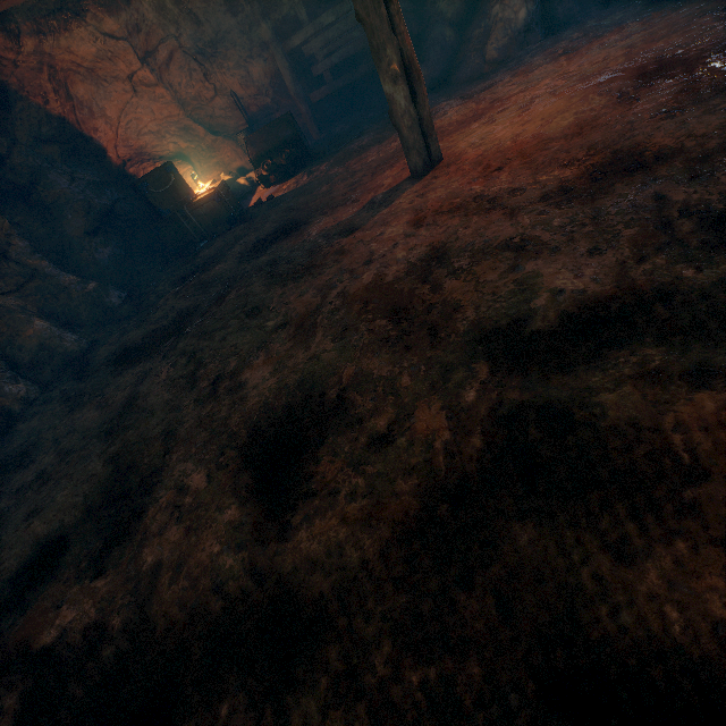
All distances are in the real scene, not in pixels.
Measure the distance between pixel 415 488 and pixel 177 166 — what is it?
12442 millimetres

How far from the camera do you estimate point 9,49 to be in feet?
24.3

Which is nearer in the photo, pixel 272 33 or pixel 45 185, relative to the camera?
pixel 45 185

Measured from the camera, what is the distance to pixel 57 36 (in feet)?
27.1

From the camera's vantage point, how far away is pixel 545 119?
4.86 meters

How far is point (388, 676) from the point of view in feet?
5.33

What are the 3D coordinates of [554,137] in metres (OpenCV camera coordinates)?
(2.37, -2.79, 4.50)

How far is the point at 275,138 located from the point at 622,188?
8.83m

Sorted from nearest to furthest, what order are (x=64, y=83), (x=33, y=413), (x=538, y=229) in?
(x=538, y=229) → (x=33, y=413) → (x=64, y=83)

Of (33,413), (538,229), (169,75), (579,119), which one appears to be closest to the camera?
(538,229)

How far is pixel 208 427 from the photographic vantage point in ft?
11.5

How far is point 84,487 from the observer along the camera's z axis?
3.64 metres

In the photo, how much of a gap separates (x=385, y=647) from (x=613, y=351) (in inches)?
82.3

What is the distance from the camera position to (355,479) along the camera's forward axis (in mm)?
2416

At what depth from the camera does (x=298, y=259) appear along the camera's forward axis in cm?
523

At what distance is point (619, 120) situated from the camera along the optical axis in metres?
4.05

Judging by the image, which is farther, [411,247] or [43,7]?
[43,7]

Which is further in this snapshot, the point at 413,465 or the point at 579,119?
the point at 579,119

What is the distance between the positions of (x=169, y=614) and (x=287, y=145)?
10.3 m

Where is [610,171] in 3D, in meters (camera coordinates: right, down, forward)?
(2.41, -1.86, 3.53)

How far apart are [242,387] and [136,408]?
5.56ft

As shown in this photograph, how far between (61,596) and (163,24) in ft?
44.7

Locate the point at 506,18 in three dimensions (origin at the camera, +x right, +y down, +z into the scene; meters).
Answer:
(3.14, -7.52, 7.93)
